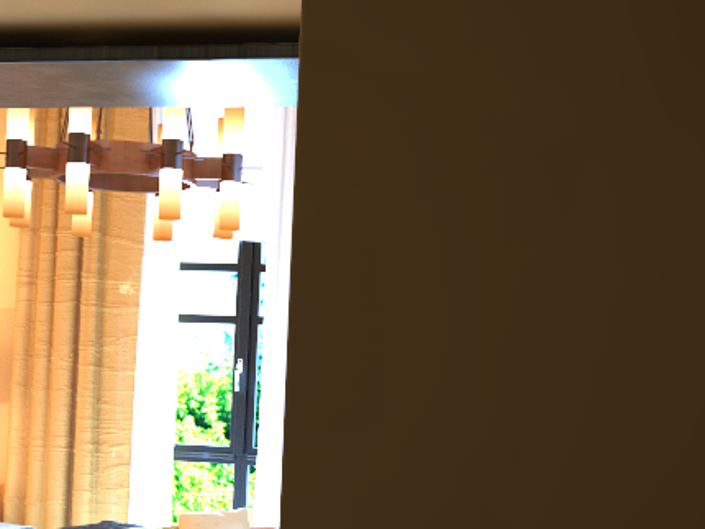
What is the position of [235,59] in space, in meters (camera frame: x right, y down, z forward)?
(-0.29, -0.51, 3.64)

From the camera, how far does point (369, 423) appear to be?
9.55 feet

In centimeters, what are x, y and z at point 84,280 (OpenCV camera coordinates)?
(-148, 9, 804)

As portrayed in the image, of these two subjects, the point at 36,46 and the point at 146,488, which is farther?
the point at 146,488

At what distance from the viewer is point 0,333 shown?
8.35 meters

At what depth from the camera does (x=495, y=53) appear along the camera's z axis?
2923mm

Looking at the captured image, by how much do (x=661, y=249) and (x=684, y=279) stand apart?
7 cm

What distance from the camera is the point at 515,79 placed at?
9.55ft

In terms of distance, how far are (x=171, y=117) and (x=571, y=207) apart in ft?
10.4

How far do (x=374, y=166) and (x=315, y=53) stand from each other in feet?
0.88

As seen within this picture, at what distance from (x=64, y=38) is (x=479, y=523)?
182 cm

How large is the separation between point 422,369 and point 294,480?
0.35 meters

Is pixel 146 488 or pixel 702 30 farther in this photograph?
pixel 146 488

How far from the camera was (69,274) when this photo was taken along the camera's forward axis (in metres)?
8.04

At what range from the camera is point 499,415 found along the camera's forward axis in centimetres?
285

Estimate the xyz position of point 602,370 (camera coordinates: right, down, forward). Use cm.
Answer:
(48, 21, 282)

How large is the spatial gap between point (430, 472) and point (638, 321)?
1.65 ft

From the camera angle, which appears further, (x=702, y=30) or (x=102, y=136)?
(x=102, y=136)

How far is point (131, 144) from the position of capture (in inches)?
234

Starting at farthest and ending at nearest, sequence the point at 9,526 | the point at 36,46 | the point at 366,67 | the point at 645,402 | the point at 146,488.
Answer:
the point at 146,488
the point at 9,526
the point at 36,46
the point at 366,67
the point at 645,402

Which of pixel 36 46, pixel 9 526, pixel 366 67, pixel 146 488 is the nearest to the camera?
pixel 366 67

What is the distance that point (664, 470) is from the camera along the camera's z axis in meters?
2.77

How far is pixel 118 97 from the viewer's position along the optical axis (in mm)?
4174
